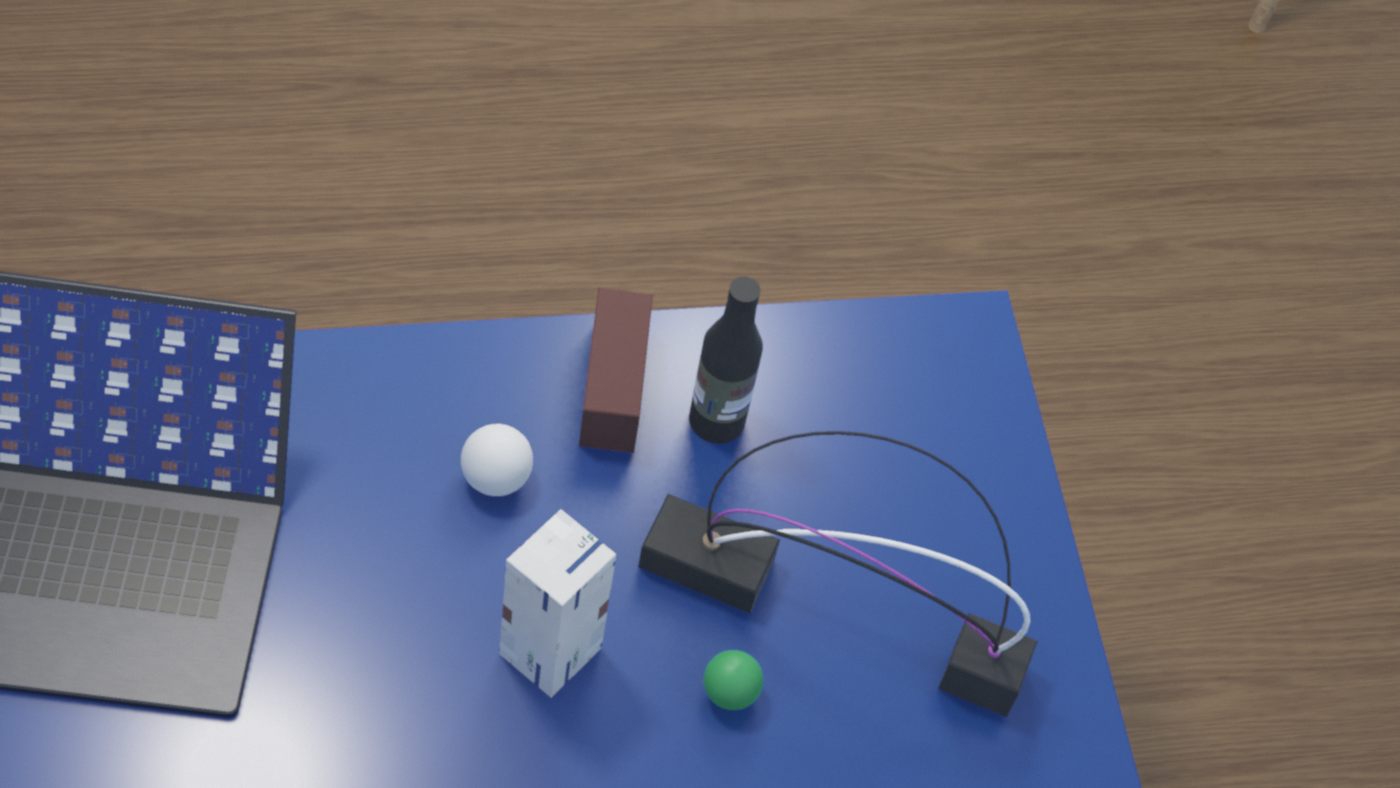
Prompt: the depth at point (1129, 537)?
Response: Approximately 3.12 metres.

Prompt: point (586, 301) or the ball at pixel (496, 460) nearer to camera
Response: The nearer one is the ball at pixel (496, 460).

Prompt: Point (1109, 576) and point (268, 454): which is further from the camera?
Response: Point (1109, 576) is farther.

Prompt: Which has the larger depth value, point (1146, 526) or the laptop at pixel (137, 490)?
Response: I think point (1146, 526).

Prompt: What's the range from the camera to the bottle at pixel (728, 367)?
Response: Depth: 2.18 metres.

